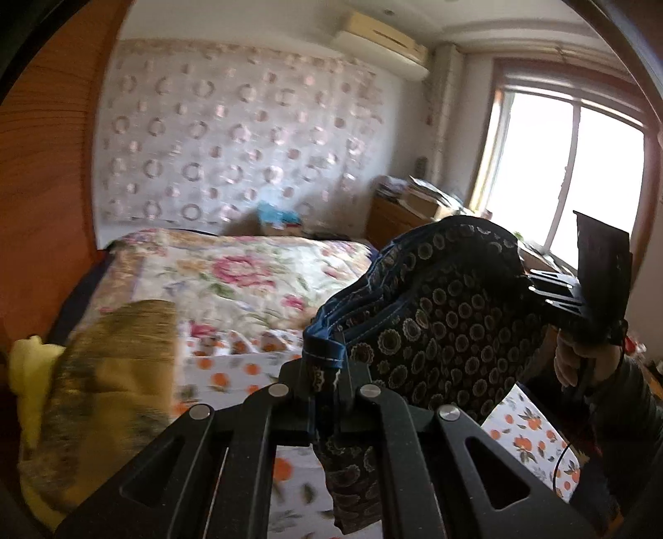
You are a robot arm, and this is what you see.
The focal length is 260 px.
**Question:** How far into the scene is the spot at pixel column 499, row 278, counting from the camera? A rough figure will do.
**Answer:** Estimated at 19 centimeters.

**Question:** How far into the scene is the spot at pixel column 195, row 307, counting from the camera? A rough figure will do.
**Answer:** Estimated at 75 centimeters.

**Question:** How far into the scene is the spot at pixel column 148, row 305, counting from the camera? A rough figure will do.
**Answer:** Estimated at 28 centimeters.

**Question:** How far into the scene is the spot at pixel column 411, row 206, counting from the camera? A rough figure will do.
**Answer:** Estimated at 182 centimeters.

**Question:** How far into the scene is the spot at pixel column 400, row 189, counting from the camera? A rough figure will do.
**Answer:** Estimated at 195 centimeters.

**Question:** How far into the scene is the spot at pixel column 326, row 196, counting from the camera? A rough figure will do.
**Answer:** Estimated at 200 centimeters.

